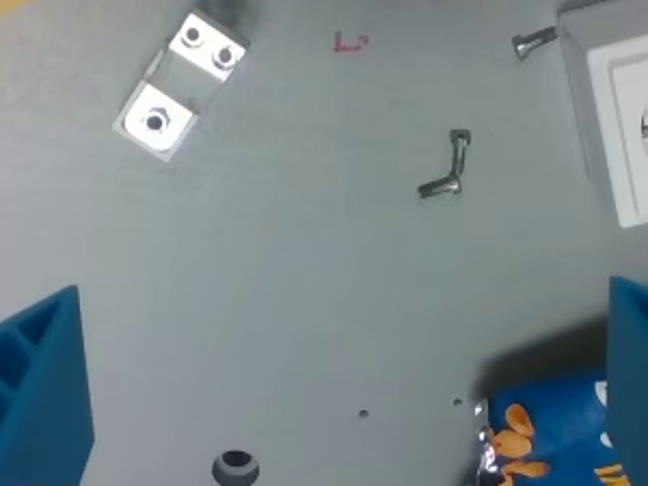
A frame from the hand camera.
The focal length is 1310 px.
Who's farther from the camera here, the spot at pixel (271, 359) or the spot at pixel (582, 33)? Use a full sentence.
Answer: Of the spot at pixel (271, 359) and the spot at pixel (582, 33), the more remote from the camera is the spot at pixel (271, 359).
How far does the small metal bracket at (182, 85) lie from the point of view of this shot? Use a full sentence.
Answer: The distance between the camera and the small metal bracket at (182, 85) comes out to 420 millimetres.
Tell me the distance from the viewpoint to the grey metal table at (351, 251). Use a full sentence.
Answer: Looking through the camera, the grey metal table at (351, 251) is about 470 millimetres away.
Tell me the distance from the viewpoint to the small screw at (456, 154). Use a full sentence.
Answer: The distance between the camera and the small screw at (456, 154) comes out to 454 millimetres.
How far is the spot at pixel (152, 266) from where the picture was taken? Use a full sentence.
Answer: From where the picture was taken, the spot at pixel (152, 266) is about 471 millimetres away.
320 millimetres: is the spot at pixel (426, 199) farther than that from the camera? True or false?
Answer: True
